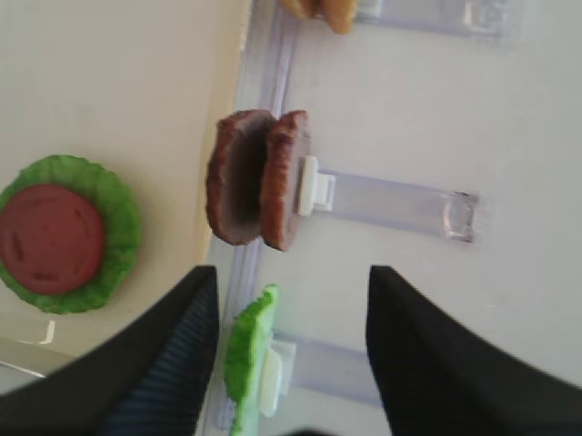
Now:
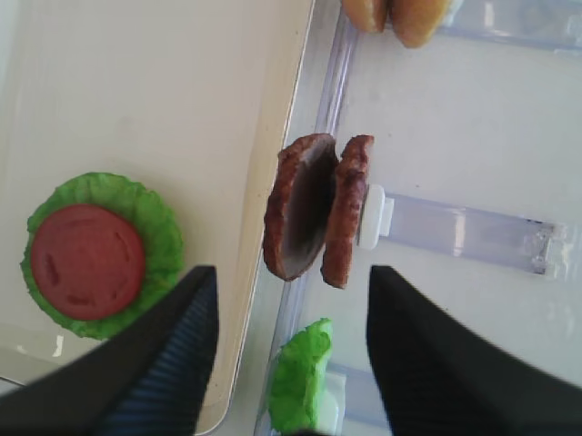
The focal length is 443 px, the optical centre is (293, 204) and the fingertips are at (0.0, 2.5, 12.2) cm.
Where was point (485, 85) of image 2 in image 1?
[409, 70]
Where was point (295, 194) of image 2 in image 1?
[233, 160]
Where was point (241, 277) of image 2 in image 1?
[198, 253]
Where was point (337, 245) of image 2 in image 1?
[270, 204]
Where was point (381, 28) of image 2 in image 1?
[311, 15]
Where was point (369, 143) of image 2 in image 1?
[301, 116]
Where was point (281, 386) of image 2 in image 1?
[236, 355]
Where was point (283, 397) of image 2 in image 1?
[236, 365]
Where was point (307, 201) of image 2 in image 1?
[248, 170]
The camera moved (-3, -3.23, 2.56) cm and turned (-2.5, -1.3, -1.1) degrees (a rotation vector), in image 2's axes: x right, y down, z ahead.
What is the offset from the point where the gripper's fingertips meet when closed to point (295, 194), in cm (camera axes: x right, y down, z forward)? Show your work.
Match in image 1: (233, 160)
Lens distortion: small
Corrected for the turn = (233, 160) rotated by (2.5, 1.3, 1.1) degrees = (244, 139)
Shift in y = 139 - 194 = -55 px
Pixels from centre = 139 - 204 = -65 px
Depth = (focal length * move down - pixels from centre * move ahead) / shift = (443 * (-3.23) - (-65) * 2.56) / (-55) = (-1430.89 - (-166.4)) / (-55) = -1264.49 / (-55) = 23.0 cm
Right of the camera = (x - centre x) * depth / focal length = (295 - 293) * 23.0 / 443 = 0.1 cm
Down from the camera = (y - centre y) * depth / focal length = (194 - 204) * 23.0 / 443 = -0.5 cm
Offset = (right, down, depth) - fingertips = (0.1, -0.5, 23.0) - (0.0, 2.5, 12.2) = (0.1, -3.0, 10.8) cm
Would closing now pinch that exact spot? no
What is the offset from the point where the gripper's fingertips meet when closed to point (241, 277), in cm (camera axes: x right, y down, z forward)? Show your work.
Match in image 1: (198, 253)
Lens distortion: small
Corrected for the turn = (198, 253) rotated by (2.5, 1.3, 1.1) degrees = (208, 232)
Shift in y = 232 - 277 = -45 px
Pixels from centre = 232 - 204 = 28 px
Depth = (focal length * move down - pixels from centre * move ahead) / shift = (443 * (-3.23) - 28 * 2.56) / (-45) = (-1430.89 - 71.68) / (-45) = -1502.57 / (-45) = 33.4 cm
Right of the camera = (x - centre x) * depth / focal length = (241 - 293) * 33.4 / 443 = -3.9 cm
Down from the camera = (y - centre y) * depth / focal length = (277 - 204) * 33.4 / 443 = 5.5 cm
Offset = (right, down, depth) - fingertips = (-3.9, 5.5, 33.4) - (0.0, 2.5, 12.2) = (-3.9, 3.0, 21.2) cm
Would closing now pinch that exact spot? no
